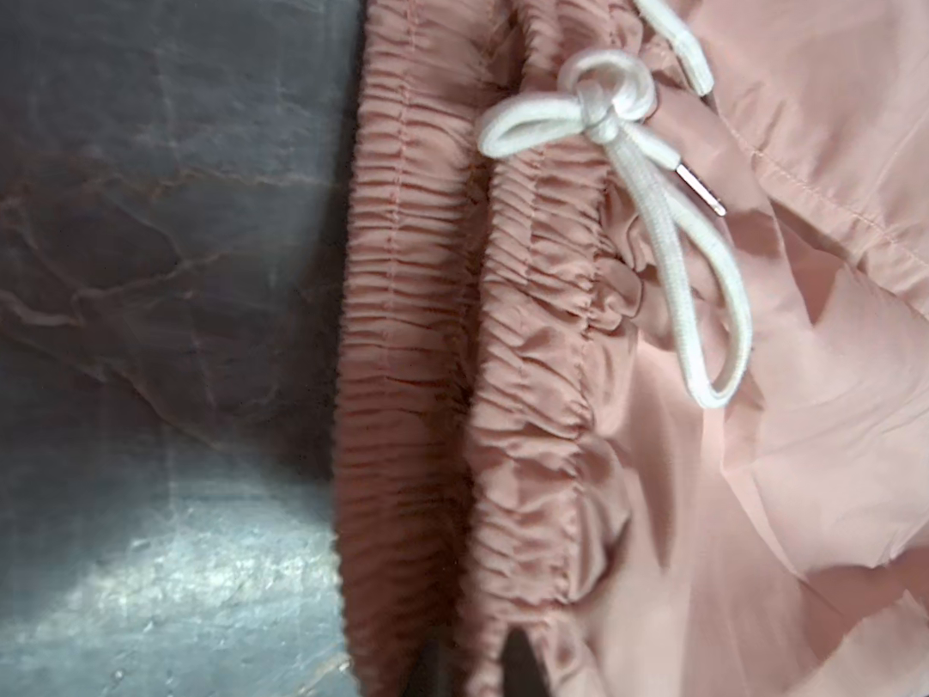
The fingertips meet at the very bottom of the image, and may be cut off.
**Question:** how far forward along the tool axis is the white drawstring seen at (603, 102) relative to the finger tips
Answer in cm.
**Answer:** Close to 7 centimeters.

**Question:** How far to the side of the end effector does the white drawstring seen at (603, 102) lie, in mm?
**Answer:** Roughly 30 millimeters right for the white drawstring seen at (603, 102).

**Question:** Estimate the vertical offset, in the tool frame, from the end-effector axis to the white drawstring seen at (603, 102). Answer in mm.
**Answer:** The up/down move of the end effector in its own frame that lines it up with the white drawstring seen at (603, 102) is 73 millimeters up.

